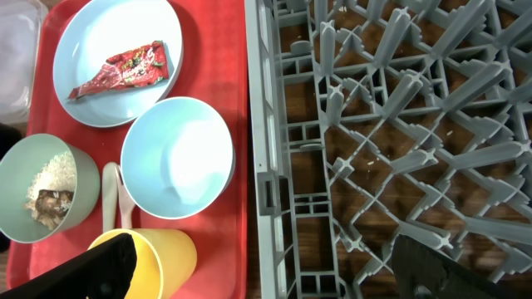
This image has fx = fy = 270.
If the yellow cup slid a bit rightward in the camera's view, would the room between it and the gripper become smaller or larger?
smaller
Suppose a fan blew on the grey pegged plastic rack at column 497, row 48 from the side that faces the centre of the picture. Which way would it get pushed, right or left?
right
